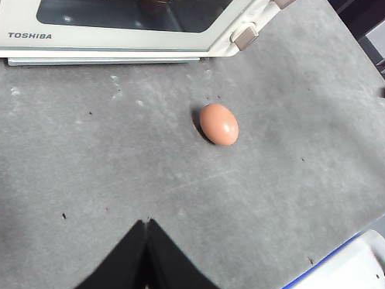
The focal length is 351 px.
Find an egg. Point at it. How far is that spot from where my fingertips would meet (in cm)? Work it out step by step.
Where the fingertips would meet: pixel (149, 228), depth ≈ 12.3 cm
Egg: pixel (218, 122), depth ≈ 45.0 cm
Forward = object depth - fingertip depth = 45.0 - 12.3 = 32.7 cm
Right of the fingertips ≈ 9.1 cm
Down from the fingertips ≈ -5.8 cm
Distance = √(forward² + right² + down²) = √(32.7² + 9.1² + (-5.8)²) = 34.4 cm
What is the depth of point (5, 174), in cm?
31.2
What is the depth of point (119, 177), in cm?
37.0
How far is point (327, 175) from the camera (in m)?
0.562
